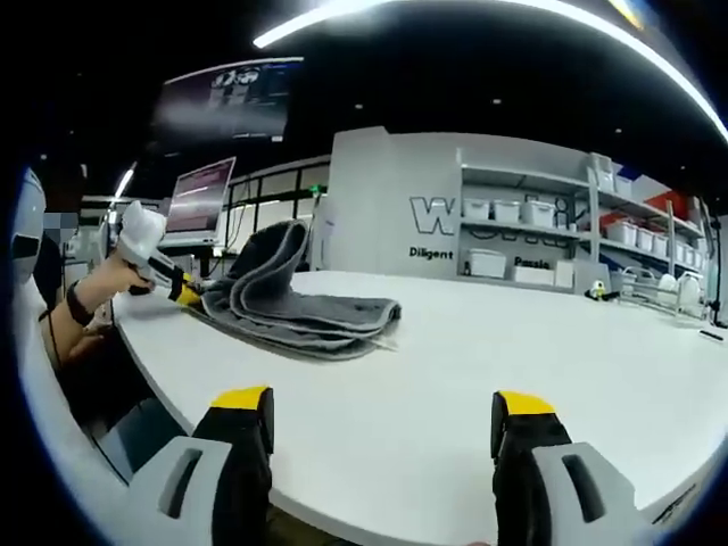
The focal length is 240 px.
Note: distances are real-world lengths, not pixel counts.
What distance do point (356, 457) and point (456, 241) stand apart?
89.04 inches

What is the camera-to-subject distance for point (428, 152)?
2.79 meters

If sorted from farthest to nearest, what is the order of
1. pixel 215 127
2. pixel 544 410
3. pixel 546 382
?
1. pixel 215 127
2. pixel 546 382
3. pixel 544 410

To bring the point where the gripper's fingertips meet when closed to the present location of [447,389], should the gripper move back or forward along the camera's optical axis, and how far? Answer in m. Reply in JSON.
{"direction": "forward", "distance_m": 0.053}

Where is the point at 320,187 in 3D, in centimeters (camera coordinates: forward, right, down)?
(383.5, -96.7, -165.8)

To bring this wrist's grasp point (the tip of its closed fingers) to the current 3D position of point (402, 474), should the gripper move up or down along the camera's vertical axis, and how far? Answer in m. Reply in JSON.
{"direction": "down", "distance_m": 0.041}

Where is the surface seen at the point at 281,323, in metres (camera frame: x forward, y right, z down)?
(0.263, -0.111, 0.047)

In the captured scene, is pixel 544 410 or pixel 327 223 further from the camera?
pixel 327 223

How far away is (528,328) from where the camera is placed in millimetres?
369

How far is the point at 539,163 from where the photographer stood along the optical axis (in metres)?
2.34

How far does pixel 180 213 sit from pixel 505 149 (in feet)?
11.15

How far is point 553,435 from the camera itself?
6.2 cm

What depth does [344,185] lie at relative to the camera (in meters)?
3.02

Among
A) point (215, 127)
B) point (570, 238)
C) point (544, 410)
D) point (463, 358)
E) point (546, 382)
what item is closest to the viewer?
point (544, 410)

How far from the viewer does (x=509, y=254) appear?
259.6 cm

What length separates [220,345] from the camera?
0.723 feet

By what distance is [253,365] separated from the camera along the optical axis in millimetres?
192

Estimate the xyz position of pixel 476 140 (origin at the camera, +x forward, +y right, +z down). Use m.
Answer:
(2.594, 1.326, -1.902)

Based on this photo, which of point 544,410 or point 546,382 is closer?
point 544,410

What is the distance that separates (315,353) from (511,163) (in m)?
3.32

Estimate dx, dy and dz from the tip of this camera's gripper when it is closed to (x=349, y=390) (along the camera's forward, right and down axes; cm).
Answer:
(4.7, -3.2, 2.9)

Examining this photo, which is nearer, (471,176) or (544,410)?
(544,410)

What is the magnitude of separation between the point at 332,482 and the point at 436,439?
0.07m

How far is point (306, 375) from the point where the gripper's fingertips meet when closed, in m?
0.10

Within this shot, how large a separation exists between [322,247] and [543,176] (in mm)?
2701

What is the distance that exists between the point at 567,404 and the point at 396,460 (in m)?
0.15

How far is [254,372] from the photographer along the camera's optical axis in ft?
0.59
